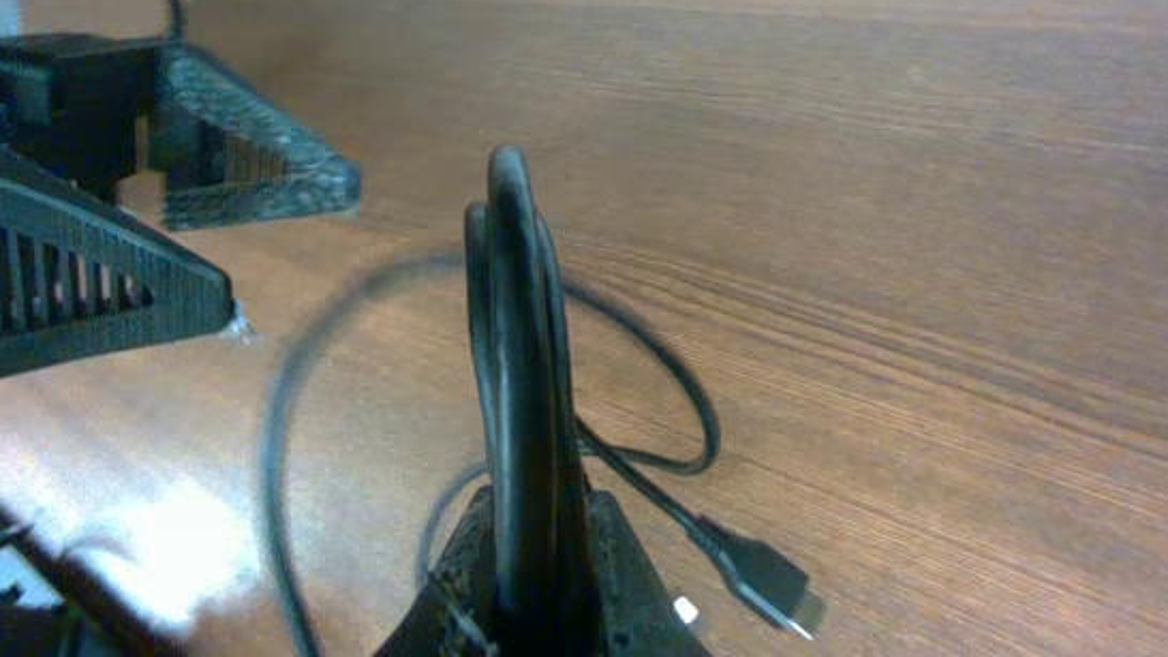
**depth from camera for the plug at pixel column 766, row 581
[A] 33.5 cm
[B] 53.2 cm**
[A] 33.5 cm

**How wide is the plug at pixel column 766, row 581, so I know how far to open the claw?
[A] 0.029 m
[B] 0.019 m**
[A] 0.029 m

